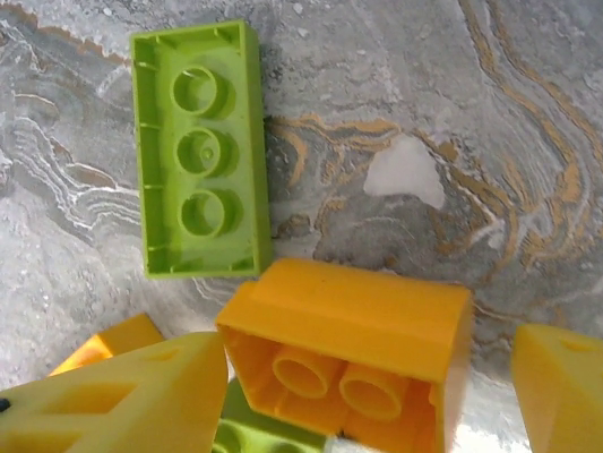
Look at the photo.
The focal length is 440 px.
Would pushing the lime green lego at (203, 164) toward the gripper mean moving it rightward in the camera's view? yes
Starting above the orange lego at (351, 328), does the gripper need to move right in the image to reach the lime green lego at (203, 164)? no
